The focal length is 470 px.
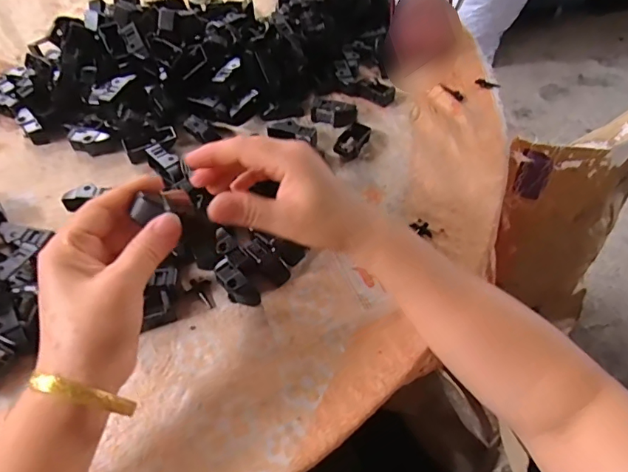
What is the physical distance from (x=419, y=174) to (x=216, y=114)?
0.724 feet

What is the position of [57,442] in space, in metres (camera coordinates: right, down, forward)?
(-0.129, 0.104, 0.237)

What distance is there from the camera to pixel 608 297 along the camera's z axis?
3.971 feet

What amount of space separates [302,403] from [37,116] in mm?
392

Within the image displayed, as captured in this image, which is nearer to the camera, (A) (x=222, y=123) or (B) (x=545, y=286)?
(A) (x=222, y=123)

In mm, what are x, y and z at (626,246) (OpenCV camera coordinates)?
(832, 28, 1247)

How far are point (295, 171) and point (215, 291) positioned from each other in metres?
0.13

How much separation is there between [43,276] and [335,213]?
17.5 cm

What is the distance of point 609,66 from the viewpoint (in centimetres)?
150.8

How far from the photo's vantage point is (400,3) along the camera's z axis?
0.56m

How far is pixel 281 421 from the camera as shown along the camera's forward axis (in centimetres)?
31.9

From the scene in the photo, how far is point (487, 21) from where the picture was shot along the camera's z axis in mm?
1463

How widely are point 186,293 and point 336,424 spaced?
0.16m

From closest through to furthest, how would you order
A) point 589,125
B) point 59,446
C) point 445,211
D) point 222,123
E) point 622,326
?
1. point 59,446
2. point 445,211
3. point 222,123
4. point 622,326
5. point 589,125

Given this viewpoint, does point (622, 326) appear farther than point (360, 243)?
Yes

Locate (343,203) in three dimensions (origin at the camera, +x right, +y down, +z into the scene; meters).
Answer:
(0.019, -0.021, 0.312)

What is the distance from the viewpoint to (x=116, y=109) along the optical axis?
0.47 metres

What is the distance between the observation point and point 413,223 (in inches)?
16.77

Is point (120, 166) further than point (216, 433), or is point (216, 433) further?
point (120, 166)

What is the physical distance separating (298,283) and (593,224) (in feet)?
2.41

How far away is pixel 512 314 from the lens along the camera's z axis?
13.15 inches

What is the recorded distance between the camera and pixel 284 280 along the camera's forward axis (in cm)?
38.9

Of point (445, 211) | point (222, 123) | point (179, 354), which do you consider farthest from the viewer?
point (222, 123)
